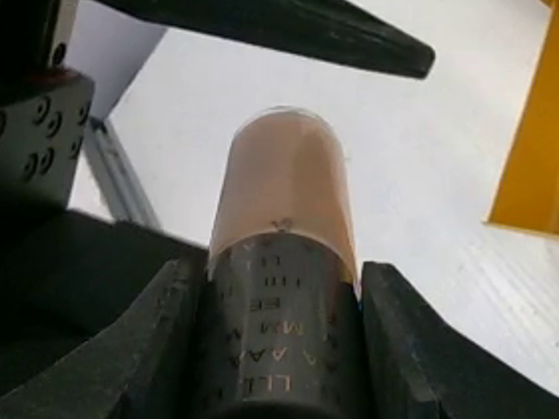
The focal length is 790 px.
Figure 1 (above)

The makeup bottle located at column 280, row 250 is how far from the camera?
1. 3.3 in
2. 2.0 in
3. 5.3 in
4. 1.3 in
3. 5.3 in
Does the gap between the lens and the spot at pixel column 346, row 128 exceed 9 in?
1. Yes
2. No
1. Yes
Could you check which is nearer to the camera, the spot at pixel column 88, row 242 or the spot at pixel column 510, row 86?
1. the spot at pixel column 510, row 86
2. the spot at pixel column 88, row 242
2. the spot at pixel column 88, row 242
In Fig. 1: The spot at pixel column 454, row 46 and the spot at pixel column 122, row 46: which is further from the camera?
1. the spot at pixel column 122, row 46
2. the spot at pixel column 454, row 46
1. the spot at pixel column 122, row 46
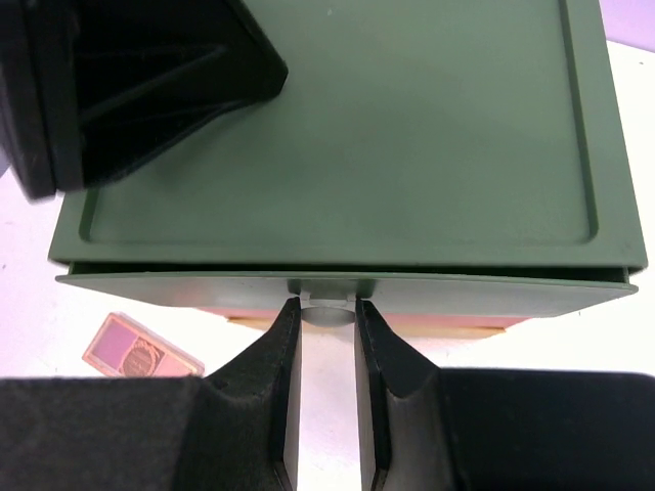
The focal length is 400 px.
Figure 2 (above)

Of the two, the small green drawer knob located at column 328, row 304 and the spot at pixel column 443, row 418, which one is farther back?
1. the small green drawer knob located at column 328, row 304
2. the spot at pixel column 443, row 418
1. the small green drawer knob located at column 328, row 304
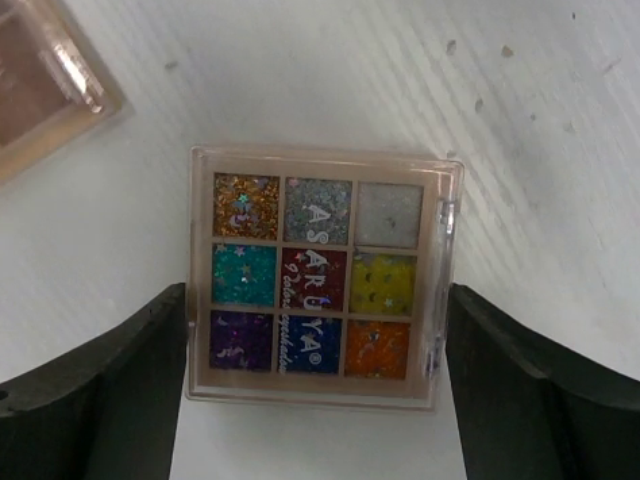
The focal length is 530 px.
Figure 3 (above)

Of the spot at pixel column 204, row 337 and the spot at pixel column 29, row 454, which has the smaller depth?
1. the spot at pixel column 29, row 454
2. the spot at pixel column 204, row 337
1. the spot at pixel column 29, row 454
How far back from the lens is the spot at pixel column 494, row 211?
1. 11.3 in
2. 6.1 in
2. 6.1 in
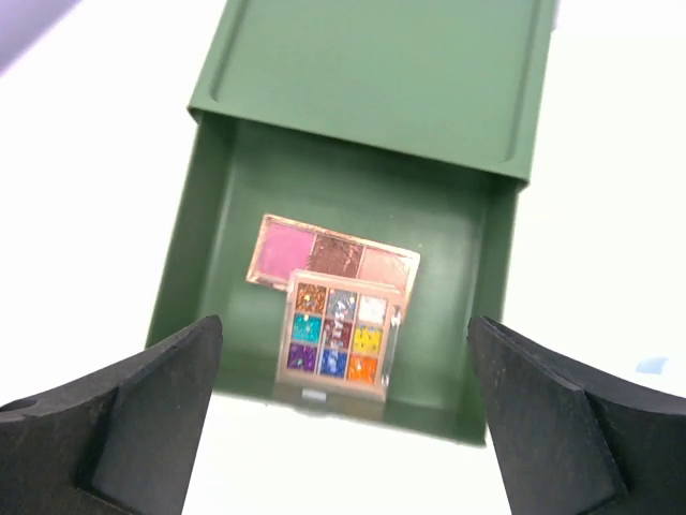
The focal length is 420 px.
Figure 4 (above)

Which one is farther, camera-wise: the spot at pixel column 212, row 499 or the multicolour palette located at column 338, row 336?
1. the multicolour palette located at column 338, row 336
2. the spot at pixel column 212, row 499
2. the spot at pixel column 212, row 499
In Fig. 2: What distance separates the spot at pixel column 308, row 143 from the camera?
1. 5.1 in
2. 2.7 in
1. 5.1 in
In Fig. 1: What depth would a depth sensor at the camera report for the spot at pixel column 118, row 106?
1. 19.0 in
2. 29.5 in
2. 29.5 in
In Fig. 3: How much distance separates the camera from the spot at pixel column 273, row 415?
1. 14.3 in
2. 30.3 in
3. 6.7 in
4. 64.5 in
3. 6.7 in
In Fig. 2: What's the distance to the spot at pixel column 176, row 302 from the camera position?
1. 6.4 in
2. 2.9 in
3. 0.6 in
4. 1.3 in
1. 6.4 in
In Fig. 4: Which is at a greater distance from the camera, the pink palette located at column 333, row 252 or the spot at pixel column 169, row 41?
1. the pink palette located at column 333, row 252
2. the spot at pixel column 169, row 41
2. the spot at pixel column 169, row 41
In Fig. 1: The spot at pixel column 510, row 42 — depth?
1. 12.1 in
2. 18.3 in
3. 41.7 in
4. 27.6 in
2. 18.3 in
